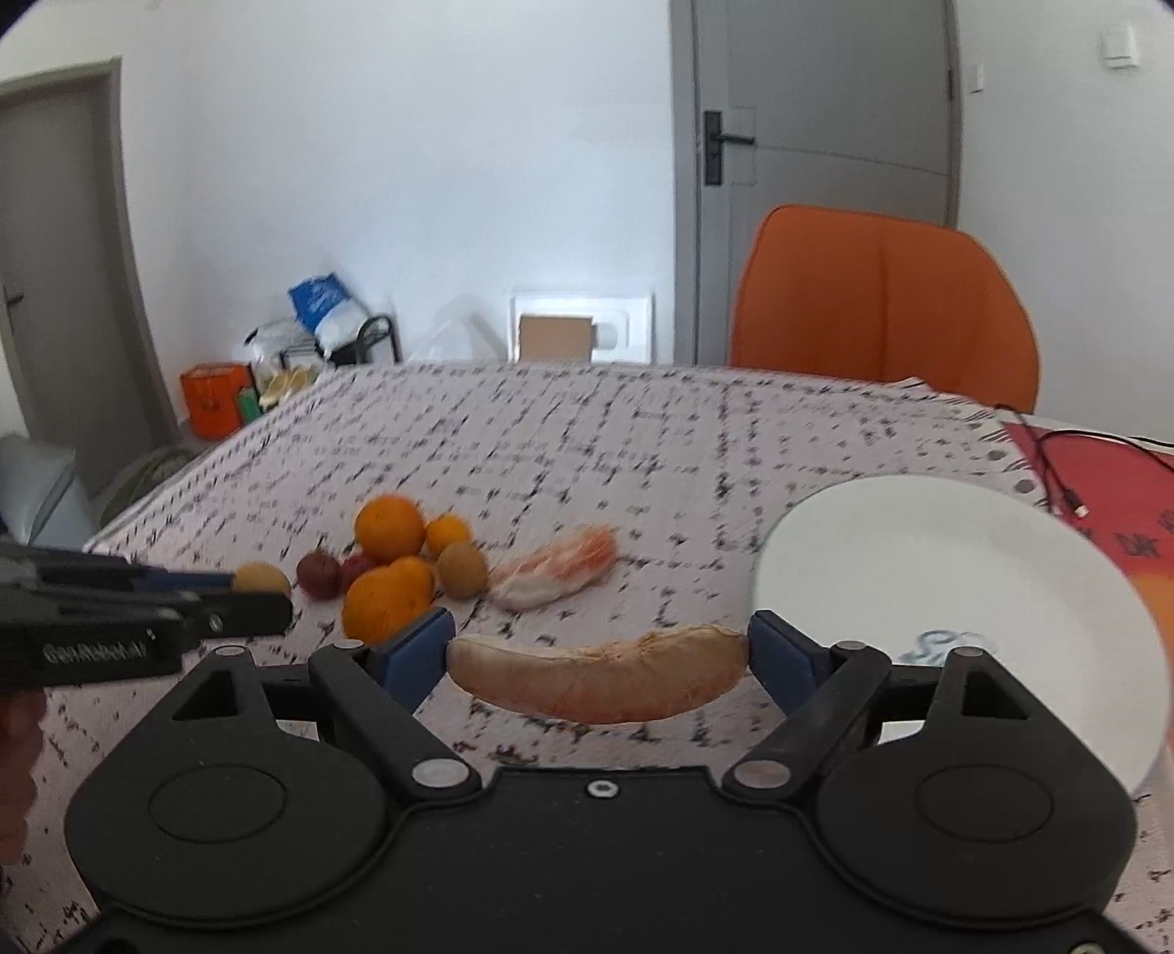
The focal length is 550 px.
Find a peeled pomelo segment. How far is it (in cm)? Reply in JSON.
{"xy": [666, 674], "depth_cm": 12.1}
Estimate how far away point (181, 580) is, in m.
0.169
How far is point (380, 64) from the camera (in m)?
1.347
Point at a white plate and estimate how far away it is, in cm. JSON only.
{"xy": [882, 561], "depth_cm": 24.4}
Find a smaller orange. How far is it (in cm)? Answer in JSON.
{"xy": [446, 531], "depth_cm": 27.0}
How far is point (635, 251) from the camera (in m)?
1.578
